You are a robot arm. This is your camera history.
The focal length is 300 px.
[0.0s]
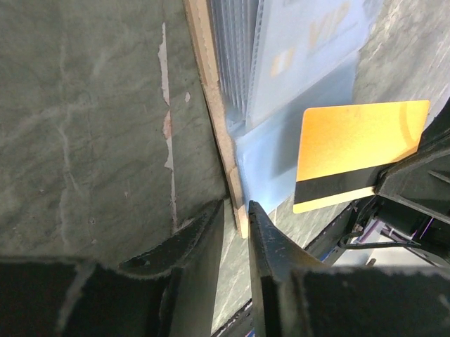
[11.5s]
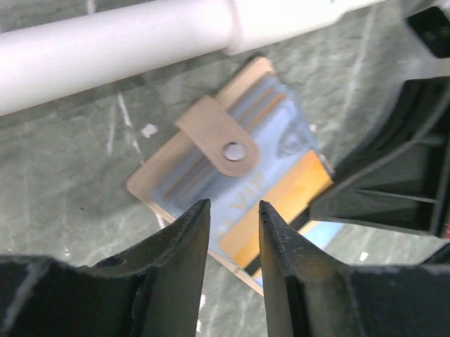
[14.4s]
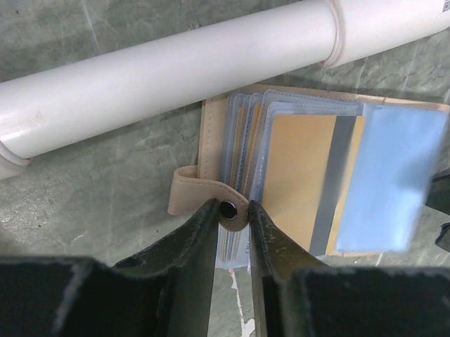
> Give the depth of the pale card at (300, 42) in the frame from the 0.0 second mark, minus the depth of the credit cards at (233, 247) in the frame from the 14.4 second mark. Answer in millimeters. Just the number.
-56
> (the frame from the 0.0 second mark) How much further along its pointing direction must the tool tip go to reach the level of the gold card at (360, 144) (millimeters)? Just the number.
27
